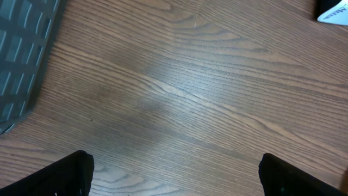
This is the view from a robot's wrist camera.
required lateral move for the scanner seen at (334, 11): Right
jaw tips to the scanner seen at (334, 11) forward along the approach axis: 25.4cm
